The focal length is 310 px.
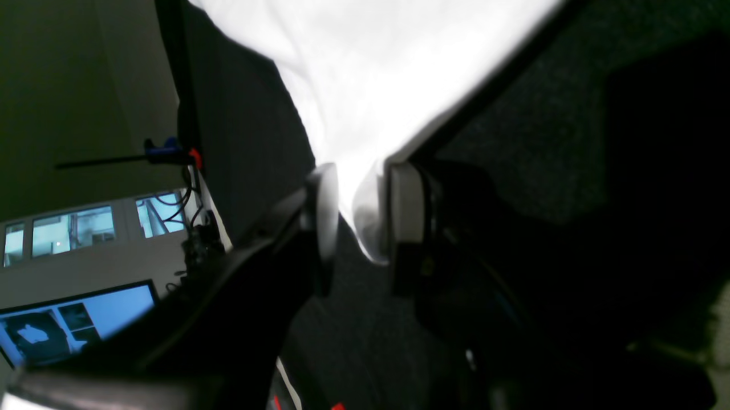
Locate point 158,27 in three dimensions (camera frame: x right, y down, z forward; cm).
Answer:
(-42.6, -36.2, 61.3)

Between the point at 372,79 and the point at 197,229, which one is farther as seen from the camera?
the point at 197,229

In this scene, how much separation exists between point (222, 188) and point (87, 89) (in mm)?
415

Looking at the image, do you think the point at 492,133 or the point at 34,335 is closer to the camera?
the point at 492,133

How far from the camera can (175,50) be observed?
1.757ft

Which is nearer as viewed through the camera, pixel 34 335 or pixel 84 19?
pixel 84 19

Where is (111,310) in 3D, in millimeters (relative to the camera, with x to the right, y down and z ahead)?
(-710, 280, 837)

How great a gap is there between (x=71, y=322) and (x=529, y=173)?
1.14 metres

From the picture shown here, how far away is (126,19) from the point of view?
1.908 feet

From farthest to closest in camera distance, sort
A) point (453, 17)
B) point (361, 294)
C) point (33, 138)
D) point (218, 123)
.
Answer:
point (33, 138) > point (218, 123) > point (361, 294) > point (453, 17)

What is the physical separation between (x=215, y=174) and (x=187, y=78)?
0.17 metres

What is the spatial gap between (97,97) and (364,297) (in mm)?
762

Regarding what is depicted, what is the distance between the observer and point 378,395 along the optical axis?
0.697ft

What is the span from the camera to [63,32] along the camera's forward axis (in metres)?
0.55

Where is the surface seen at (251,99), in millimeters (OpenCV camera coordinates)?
(-110, -100, 283)

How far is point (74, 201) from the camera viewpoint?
2.360 ft

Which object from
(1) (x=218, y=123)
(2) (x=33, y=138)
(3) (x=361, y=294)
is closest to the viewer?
(3) (x=361, y=294)

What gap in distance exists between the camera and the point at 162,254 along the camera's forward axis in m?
2.28

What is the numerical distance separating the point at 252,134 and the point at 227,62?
85mm

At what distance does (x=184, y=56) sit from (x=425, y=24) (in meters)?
0.54

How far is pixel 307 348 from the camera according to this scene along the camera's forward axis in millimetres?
312

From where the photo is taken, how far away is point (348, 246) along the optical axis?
20.1cm

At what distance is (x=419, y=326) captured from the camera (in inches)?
6.36
